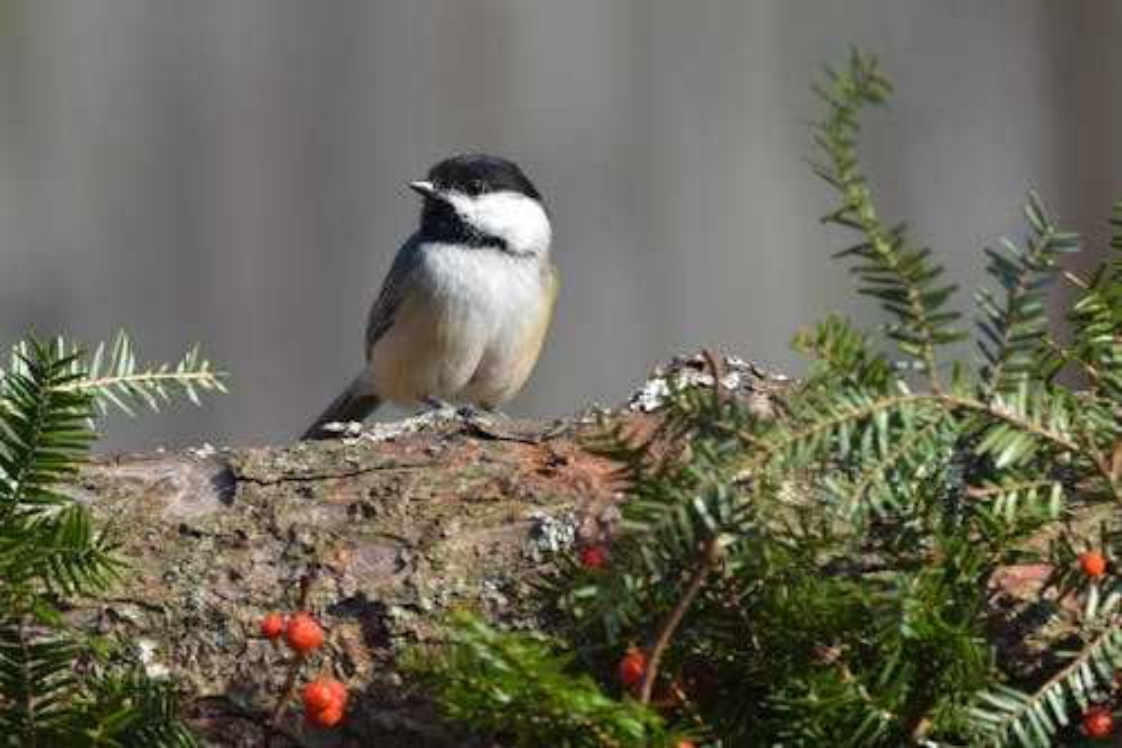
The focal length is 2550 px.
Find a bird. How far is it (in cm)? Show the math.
Pixel: (458, 297)
Opposite edges: (328, 436), (521, 169)
Apparent span = sqrt((521 - 328)^2 + (436 - 169)^2) = 329 px
Physical span: about 7.8 cm
Depth = focal length * physical span / apparent span = 2550 * 7.8 / 329 = 60.5 cm
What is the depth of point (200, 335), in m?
0.573
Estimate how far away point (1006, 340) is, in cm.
31.7
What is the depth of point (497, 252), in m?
0.610
